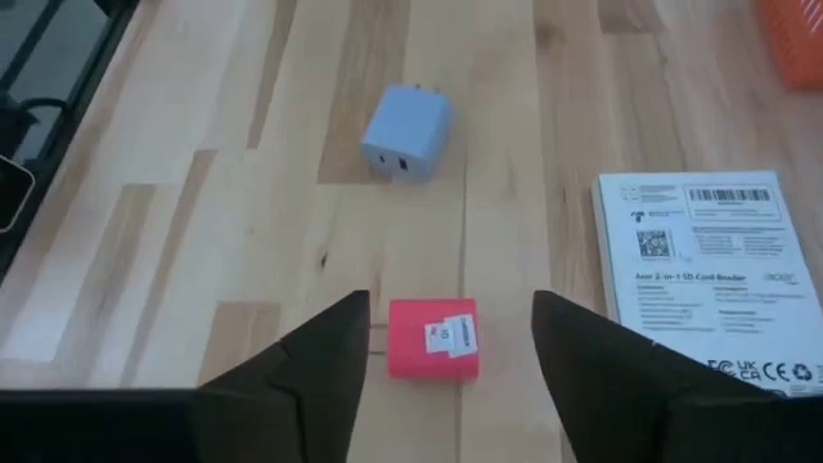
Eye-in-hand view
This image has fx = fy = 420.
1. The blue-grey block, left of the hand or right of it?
The lateral correction needed for the blue-grey block is to the left.
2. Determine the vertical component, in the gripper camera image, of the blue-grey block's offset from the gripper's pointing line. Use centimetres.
In the wrist camera image, the vertical offset of the blue-grey block from the gripper's pointing line is 2.5 cm up.
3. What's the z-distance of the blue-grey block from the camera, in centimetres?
From the look of it, the blue-grey block is 22.4 cm from the camera.
